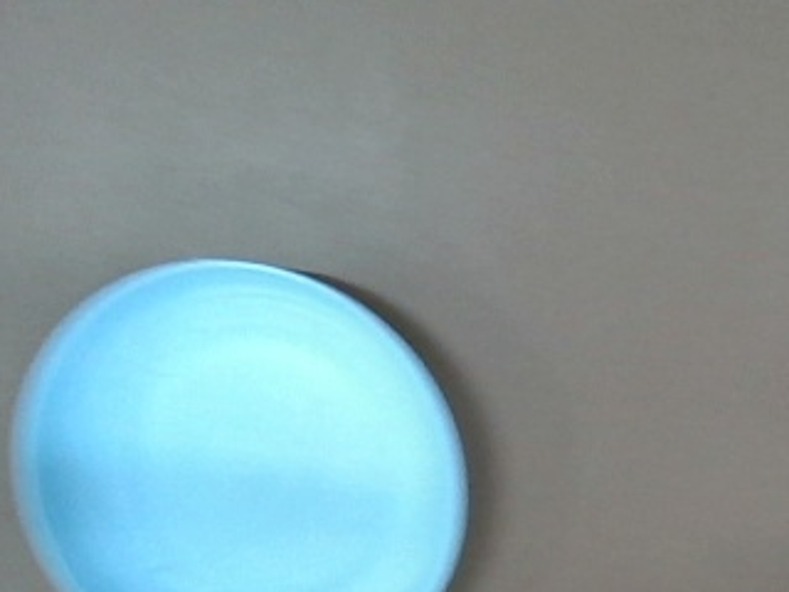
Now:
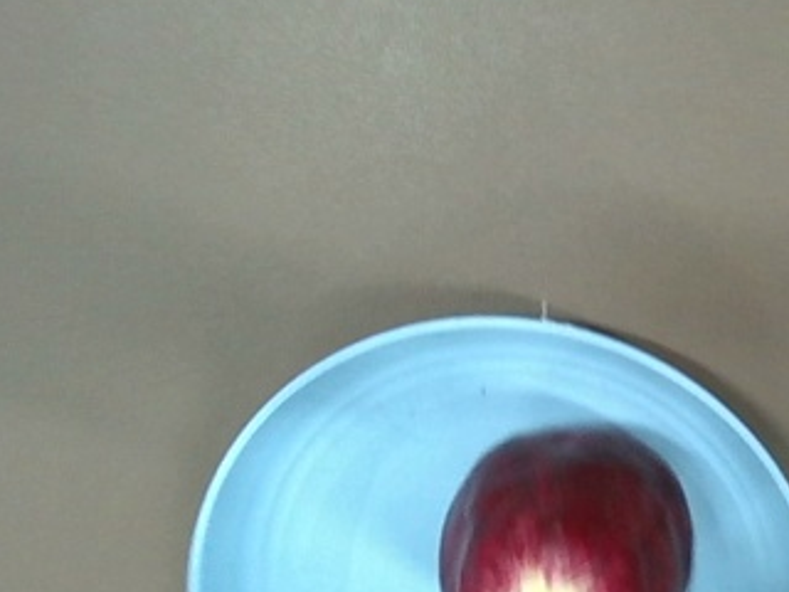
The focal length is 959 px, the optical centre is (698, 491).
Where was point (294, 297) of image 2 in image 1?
[60, 299]
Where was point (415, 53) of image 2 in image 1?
[92, 121]
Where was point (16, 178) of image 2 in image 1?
out of view
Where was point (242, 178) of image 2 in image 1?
[8, 229]
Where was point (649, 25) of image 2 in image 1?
[228, 64]
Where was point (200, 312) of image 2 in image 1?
[4, 324]
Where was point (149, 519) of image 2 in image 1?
[5, 480]
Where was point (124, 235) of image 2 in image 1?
out of view
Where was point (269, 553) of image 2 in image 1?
[82, 478]
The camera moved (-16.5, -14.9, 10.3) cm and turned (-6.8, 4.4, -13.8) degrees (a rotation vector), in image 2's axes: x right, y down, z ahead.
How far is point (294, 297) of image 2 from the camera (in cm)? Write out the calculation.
In image 1: (60, 299)
Lens distortion: small
With the camera's turn undone = (60, 299) rotated by (6.8, -4.4, 13.8) degrees = (4, -10)
Shift in y = -10 - 297 = -307 px
Pixels from centre = -10 - 491 = -501 px
Depth = (focal length * move down - pixels from centre * move ahead) / shift = (959 * (-14.9) - (-501) * 10.3) / (-307) = (-14289.1 - (-5160.3)) / (-307) = -9128.8 / (-307) = 29.7 cm
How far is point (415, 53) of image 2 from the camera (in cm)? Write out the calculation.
In image 1: (92, 121)
Lens distortion: small
With the camera's turn undone = (92, 121) rotated by (6.8, -4.4, 13.8) degrees = (74, -204)
Shift in x = 74 - 415 = -341 px
Pixels from centre = 74 - 698 = -624 px
Depth = (focal length * move right - pixels from centre * move ahead) / shift = (959 * (-16.5) - (-624) * 10.3) / (-341) = (-15823.5 - (-6427.2)) / (-341) = -9396.3 / (-341) = 27.6 cm
